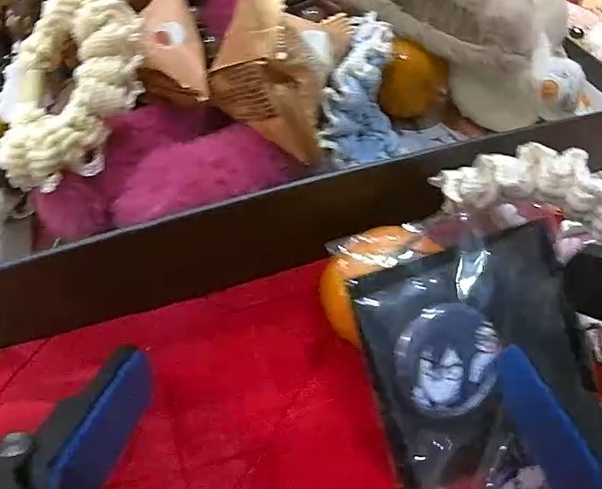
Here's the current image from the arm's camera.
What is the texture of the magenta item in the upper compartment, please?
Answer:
Soft and fuzzy
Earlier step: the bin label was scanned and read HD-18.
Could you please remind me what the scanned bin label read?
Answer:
HD-18
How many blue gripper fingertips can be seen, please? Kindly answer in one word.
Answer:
Two
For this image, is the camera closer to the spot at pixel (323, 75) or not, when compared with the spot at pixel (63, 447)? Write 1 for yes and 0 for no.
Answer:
0
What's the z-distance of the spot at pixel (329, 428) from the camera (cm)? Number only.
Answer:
11.9
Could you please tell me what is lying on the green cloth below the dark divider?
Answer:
The cloth is actually red, and a black card in clear plastic and a round orange object are on it.
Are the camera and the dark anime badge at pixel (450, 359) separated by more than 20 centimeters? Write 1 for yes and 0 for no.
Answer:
0
